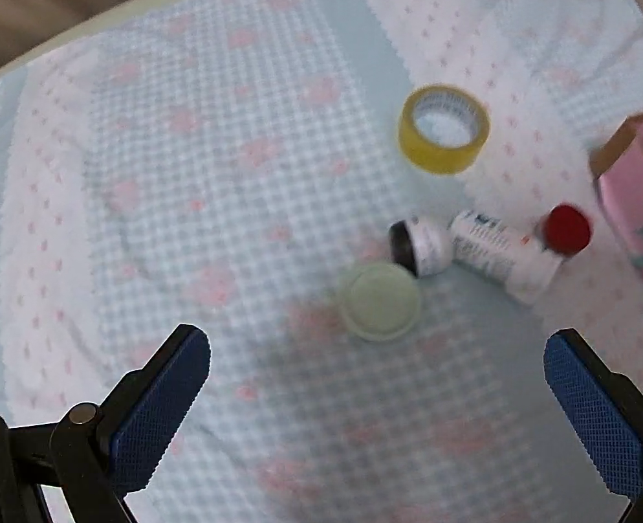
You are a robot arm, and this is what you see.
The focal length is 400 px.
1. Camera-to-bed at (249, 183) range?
42.7 cm.
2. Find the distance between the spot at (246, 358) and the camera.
36.5 cm.
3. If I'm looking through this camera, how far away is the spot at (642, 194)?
32.4 cm.
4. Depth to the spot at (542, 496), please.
29.5 cm.
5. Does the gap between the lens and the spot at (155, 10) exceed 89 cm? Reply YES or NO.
NO.
